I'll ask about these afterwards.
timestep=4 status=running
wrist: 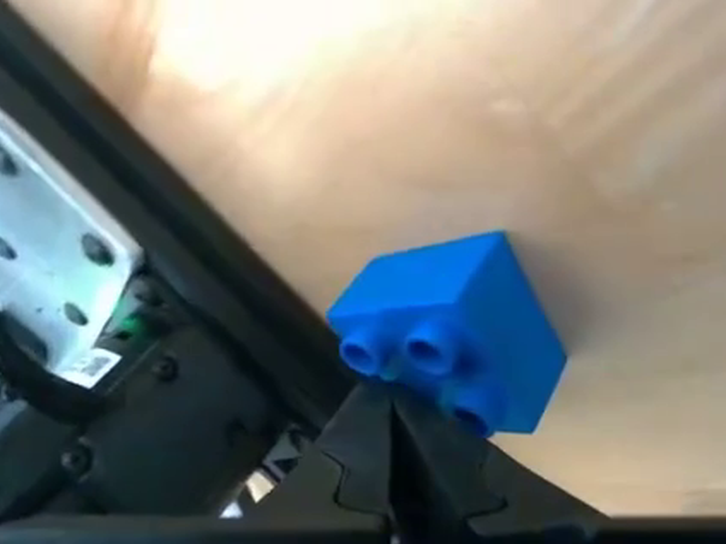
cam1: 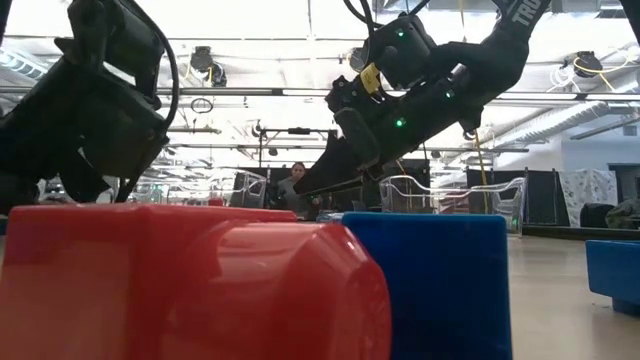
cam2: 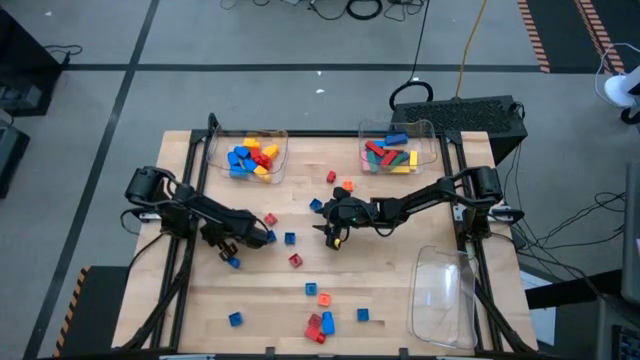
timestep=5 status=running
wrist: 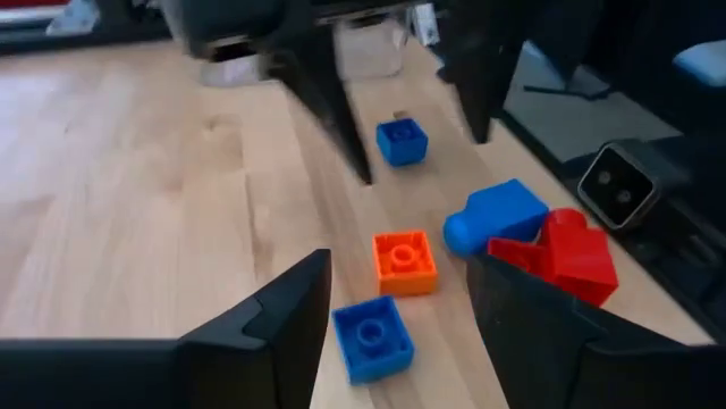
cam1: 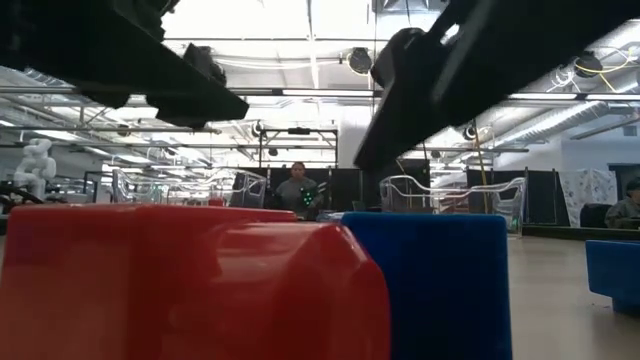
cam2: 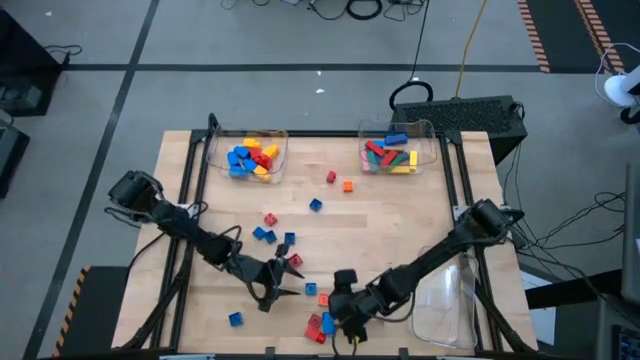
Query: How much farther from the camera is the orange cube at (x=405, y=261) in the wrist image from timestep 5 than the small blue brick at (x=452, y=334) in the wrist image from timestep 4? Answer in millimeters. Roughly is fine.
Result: 134mm
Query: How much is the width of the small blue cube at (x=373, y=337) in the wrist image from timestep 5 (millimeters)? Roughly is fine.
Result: 33mm
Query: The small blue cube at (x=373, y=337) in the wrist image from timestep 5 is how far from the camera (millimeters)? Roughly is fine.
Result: 184mm
